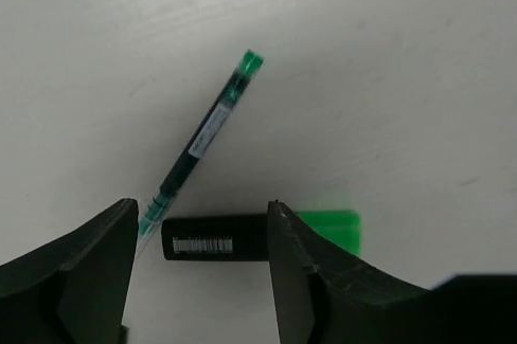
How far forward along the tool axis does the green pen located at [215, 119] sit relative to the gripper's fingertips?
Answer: about 6.8 centimetres
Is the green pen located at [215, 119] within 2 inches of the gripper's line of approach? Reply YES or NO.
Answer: YES
